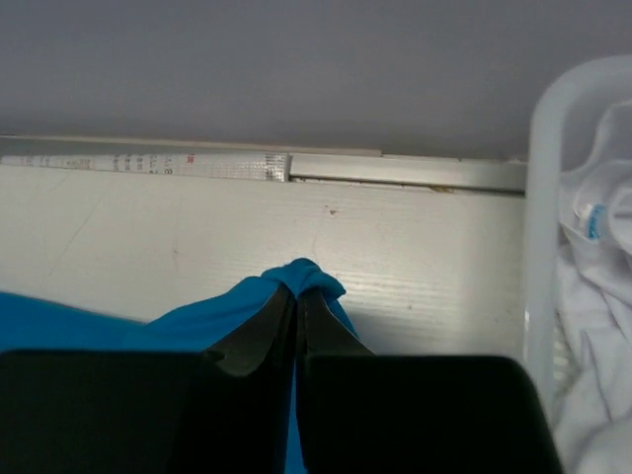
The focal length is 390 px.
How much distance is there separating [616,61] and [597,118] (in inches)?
0.99

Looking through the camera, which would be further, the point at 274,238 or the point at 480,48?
the point at 274,238

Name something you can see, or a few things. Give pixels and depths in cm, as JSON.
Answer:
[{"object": "metal rail", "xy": [405, 170], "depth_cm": 30.3}]

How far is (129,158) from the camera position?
35.2cm

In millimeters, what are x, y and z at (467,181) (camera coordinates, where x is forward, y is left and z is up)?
(291, -114, 47)

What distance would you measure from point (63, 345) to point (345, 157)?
27.2 cm

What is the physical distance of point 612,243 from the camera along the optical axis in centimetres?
21.4

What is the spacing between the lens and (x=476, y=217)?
0.909 ft

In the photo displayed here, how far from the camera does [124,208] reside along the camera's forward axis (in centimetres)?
33.5

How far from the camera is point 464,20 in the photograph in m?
0.172

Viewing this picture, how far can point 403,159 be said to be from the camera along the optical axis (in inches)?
12.15

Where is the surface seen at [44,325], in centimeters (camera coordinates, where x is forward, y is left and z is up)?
(31.4, 22.3, -6.8)

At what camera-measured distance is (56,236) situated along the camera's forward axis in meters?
0.342

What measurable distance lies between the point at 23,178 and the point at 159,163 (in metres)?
0.140

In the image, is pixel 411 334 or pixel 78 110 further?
pixel 78 110

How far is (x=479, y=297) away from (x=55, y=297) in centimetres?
34.2

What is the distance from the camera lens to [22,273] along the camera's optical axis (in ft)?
1.118

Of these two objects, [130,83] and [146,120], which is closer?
[130,83]
